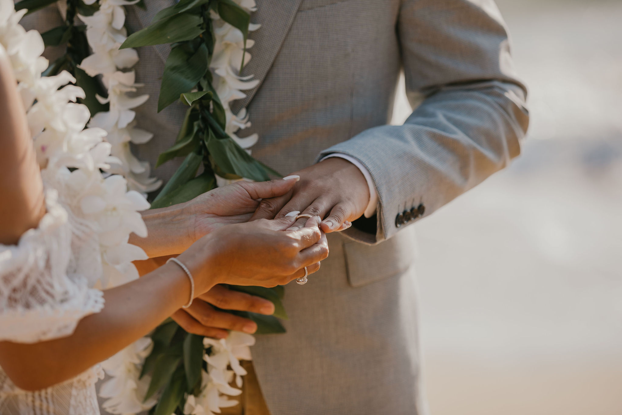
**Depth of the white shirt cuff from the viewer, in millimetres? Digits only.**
953

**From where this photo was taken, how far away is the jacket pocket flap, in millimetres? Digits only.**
1061

